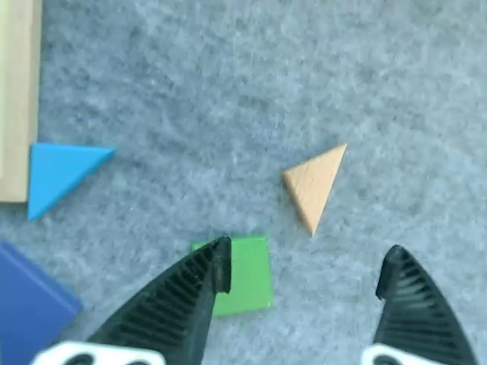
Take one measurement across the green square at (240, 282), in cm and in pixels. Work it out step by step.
Real span ≈ 3.6 cm
Edges: (237, 236), (243, 311)
Span in pixels = √((243 - 237)² + (311 - 236)²) = 75 px
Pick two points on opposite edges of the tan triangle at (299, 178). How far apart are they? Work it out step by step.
Real span ≈ 2.5 cm
Edges: (282, 172), (330, 190)
Span in pixels = √((330 - 282)² + (190 - 172)²) = 51 px
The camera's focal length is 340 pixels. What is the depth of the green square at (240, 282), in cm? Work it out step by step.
Distance = focal length × real span / span in pixels = 340 × 3.6 / 75 = 16.3 cm
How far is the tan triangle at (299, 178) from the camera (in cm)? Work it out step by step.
Distance = focal length × real span / span in pixels = 340 × 2.5 / 51 = 16.7 cm
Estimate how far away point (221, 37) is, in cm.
16.6
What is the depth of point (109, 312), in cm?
16.5
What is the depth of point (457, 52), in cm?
18.2
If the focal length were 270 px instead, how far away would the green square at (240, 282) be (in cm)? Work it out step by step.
Distance = focal length × real span / span in pixels = 270 × 3.6 / 75 = 13.0 cm
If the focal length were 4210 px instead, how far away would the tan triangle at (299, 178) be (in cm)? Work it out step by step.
Distance = focal length × real span / span in pixels = 4210 × 2.5 / 51 = 206.4 cm
